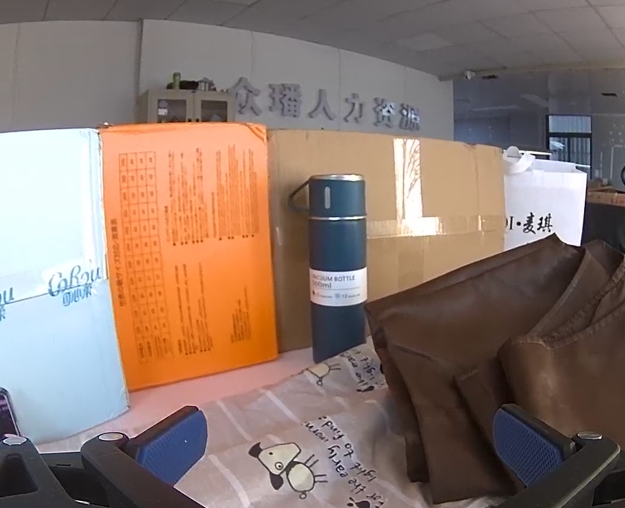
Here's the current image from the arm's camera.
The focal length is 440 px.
### Looking at this photo, what's the depth of the spot at pixel [623, 308]?
Roughly 31.1cm from the viewpoint.

### What distance is the spot at pixel [265, 353] from the camera at?
About 53.1cm.

### Give me the depth of the spot at pixel [183, 79].
It's about 388.9cm away.

### What's the z-distance of the spot at pixel [292, 457] from the camera?
The camera is 29.3cm from the spot at pixel [292, 457].

### camera to the spot at pixel [619, 138] distance pls
The depth is 497.4cm.

### How far away does the spot at pixel [445, 103] sit from the point where this was shot?
The camera is 612.0cm from the spot at pixel [445, 103].

